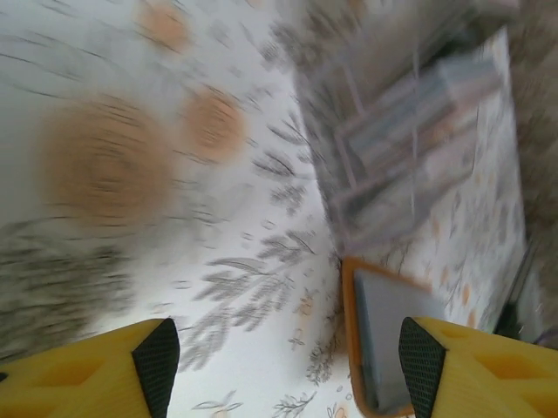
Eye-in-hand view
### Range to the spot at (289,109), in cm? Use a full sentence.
Along the camera's viewing axis, the spot at (289,109) is 16.5 cm out.

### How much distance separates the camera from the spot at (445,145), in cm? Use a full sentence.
The spot at (445,145) is at a depth of 17.0 cm.

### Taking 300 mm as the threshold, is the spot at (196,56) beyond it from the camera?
No.

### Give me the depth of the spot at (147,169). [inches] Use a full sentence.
From the viewpoint of this photo, the spot at (147,169) is 4.5 in away.

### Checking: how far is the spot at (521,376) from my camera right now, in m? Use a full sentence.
The spot at (521,376) lies at roughly 0.067 m from the camera.

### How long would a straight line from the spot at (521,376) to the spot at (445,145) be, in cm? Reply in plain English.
Straight-line distance, the spot at (521,376) to the spot at (445,145): 12.7 cm.

